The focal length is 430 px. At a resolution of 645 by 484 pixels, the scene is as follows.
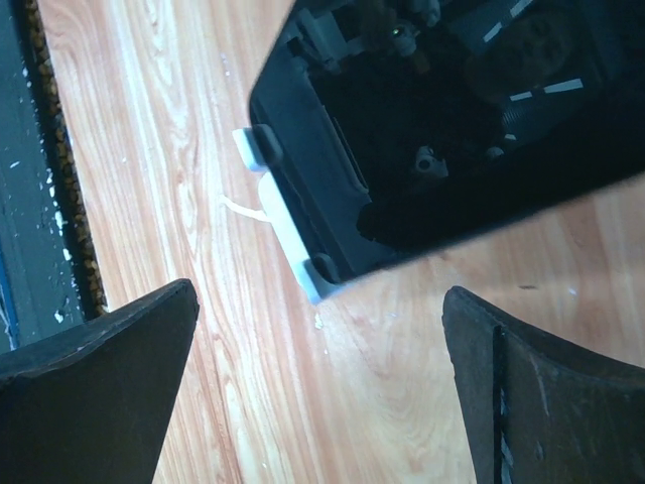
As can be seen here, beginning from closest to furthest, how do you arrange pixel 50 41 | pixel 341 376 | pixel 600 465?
pixel 600 465 < pixel 341 376 < pixel 50 41

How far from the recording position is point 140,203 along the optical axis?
0.848 ft

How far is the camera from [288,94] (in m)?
0.13

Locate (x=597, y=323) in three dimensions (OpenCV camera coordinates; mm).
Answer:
(118, 35, 181)

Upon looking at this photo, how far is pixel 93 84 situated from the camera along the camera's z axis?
26.3 cm

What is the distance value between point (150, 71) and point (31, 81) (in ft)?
0.31

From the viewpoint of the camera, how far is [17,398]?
0.223 feet

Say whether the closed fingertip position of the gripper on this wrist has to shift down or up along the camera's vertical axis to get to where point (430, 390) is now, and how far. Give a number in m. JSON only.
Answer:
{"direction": "down", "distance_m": 0.055}

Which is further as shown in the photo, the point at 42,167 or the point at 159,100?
the point at 42,167

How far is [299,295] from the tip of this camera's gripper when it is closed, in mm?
80

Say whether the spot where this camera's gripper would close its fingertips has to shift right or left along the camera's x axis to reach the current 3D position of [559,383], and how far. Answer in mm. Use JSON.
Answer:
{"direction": "right", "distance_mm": 40}

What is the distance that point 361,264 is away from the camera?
135mm

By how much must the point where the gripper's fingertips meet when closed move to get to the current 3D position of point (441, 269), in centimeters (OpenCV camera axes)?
(5.8, -0.4, 5.2)

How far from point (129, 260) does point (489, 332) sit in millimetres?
227

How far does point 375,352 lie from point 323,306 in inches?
1.39

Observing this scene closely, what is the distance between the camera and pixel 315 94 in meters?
0.12

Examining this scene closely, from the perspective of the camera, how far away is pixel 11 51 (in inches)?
11.12

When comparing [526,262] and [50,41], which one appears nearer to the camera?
[526,262]

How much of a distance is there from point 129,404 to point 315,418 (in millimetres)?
146

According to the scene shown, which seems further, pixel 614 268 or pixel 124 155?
pixel 124 155

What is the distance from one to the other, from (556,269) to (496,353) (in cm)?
10.8

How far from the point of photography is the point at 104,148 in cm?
26.4

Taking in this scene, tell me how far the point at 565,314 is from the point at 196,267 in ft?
0.62

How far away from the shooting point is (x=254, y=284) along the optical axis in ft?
0.78

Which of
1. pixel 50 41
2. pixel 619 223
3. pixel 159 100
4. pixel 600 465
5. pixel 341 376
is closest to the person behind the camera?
pixel 600 465

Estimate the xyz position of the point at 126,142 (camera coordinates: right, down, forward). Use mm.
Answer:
(-116, -59, 258)

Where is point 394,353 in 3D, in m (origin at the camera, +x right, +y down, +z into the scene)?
(0.036, 0.055, 0.213)
